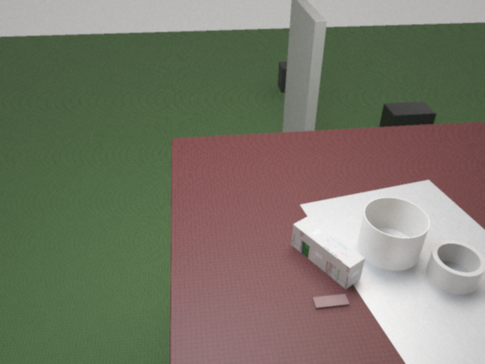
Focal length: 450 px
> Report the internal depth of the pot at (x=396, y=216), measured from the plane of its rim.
Approximately 8 cm.
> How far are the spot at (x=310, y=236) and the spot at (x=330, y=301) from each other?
Approximately 13 cm.
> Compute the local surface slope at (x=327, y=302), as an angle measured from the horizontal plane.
Approximately 2°.
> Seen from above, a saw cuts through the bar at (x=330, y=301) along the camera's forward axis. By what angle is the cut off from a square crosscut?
Approximately 8°.
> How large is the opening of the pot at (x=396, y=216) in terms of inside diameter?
Approximately 12 cm.
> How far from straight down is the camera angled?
Approximately 55°.
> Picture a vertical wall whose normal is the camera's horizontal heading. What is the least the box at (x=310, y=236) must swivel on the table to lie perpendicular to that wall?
Approximately 38°.
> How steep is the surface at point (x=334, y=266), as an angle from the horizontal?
Approximately 90°.
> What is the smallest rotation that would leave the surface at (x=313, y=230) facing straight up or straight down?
Approximately 0°.
